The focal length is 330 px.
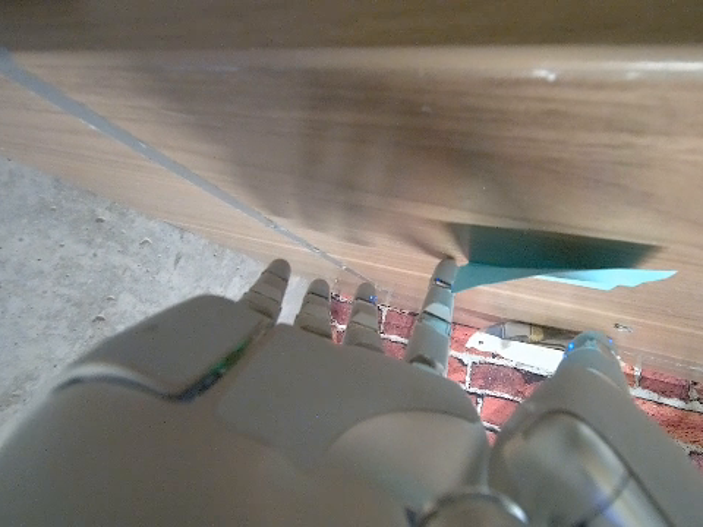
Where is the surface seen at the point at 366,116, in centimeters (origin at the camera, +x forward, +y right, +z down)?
(8.3, 0.4, -3.4)

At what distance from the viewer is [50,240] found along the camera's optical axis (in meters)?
0.333

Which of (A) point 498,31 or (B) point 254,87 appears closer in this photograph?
(A) point 498,31

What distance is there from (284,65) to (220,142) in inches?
2.51

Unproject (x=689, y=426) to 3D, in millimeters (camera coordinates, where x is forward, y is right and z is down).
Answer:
(519, 632, 283)

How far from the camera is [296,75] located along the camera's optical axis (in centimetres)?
7.8

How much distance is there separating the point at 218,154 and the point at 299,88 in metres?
0.074

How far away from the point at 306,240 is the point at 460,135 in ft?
0.680

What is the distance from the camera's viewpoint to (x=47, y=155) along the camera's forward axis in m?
0.248

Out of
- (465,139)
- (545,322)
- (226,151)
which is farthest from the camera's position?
(545,322)

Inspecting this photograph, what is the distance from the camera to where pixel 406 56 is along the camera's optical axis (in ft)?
0.205

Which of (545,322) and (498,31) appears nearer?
(498,31)

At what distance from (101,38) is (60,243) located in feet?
1.031

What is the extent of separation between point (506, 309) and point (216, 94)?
32.3 centimetres

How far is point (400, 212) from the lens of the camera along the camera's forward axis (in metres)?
0.142

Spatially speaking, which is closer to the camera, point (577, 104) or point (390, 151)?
point (577, 104)

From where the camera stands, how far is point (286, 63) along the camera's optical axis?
0.076 m

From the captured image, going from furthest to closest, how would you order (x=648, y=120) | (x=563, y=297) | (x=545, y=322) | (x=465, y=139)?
1. (x=545, y=322)
2. (x=563, y=297)
3. (x=465, y=139)
4. (x=648, y=120)

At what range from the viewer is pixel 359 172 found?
4.57 inches

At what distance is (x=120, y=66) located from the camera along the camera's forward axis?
10.2 centimetres

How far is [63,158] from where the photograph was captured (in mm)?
242

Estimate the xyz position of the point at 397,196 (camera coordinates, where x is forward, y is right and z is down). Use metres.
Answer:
(0.125, 0.019, -0.024)

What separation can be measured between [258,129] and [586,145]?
93 millimetres
